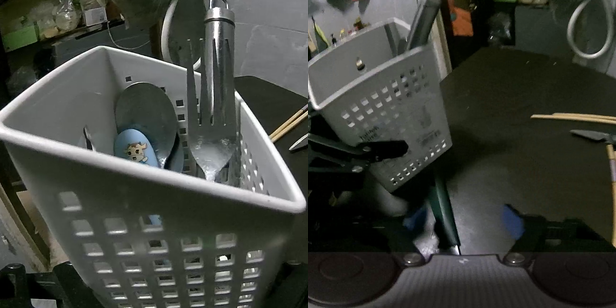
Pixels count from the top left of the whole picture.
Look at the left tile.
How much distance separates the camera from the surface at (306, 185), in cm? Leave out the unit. 27.3
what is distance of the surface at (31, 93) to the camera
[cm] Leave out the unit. 8.1
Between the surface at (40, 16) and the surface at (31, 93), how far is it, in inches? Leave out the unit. 80.9
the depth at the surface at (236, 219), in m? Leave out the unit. 0.057
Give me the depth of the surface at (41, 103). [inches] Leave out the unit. 3.4
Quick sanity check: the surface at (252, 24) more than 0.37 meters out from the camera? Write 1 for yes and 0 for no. 1
